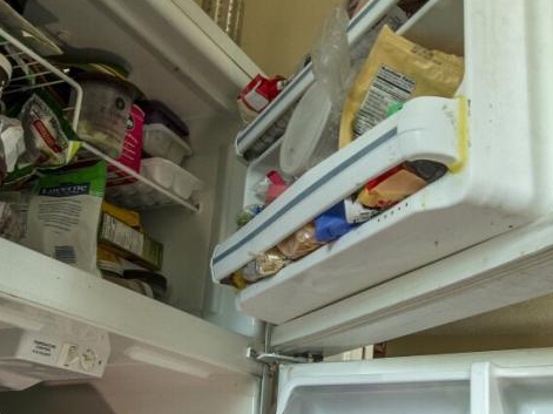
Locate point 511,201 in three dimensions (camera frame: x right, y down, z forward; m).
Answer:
(0.20, 0.00, 0.61)

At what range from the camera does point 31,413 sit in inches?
55.3

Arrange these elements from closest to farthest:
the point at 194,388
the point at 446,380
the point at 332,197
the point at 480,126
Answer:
the point at 480,126 < the point at 332,197 < the point at 446,380 < the point at 194,388

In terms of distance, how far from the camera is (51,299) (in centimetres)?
82

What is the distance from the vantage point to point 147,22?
113cm

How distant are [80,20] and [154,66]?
0.14 meters

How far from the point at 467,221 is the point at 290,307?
40 centimetres

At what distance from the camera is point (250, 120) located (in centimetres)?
126

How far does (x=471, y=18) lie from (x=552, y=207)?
0.65 feet

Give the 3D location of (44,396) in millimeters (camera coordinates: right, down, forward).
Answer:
(-420, 350, 1396)

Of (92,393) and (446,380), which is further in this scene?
(92,393)

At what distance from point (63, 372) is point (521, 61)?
2.28 ft

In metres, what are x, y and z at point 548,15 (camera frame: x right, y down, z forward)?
(0.26, -0.18, 0.68)

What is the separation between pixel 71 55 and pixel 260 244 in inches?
19.2

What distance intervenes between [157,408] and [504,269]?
0.76 m

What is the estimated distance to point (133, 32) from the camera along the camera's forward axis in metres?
1.14

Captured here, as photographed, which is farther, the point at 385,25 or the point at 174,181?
the point at 174,181

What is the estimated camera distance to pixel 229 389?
3.85 ft

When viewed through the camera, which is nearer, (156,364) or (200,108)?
(156,364)

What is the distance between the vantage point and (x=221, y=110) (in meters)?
1.35

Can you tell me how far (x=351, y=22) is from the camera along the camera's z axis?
3.02 feet

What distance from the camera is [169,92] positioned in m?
1.32

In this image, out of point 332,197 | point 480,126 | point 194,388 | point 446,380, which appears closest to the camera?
point 480,126
